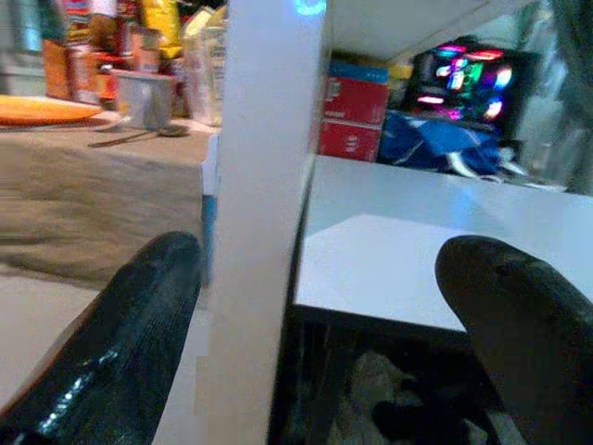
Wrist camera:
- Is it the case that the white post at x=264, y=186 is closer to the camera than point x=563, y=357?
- No
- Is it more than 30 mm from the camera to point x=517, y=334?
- Yes
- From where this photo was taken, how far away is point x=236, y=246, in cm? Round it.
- 44 cm
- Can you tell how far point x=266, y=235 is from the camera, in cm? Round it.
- 43 cm
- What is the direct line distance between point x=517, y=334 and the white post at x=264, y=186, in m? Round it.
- 0.35 m
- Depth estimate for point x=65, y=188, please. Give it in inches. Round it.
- 17 in
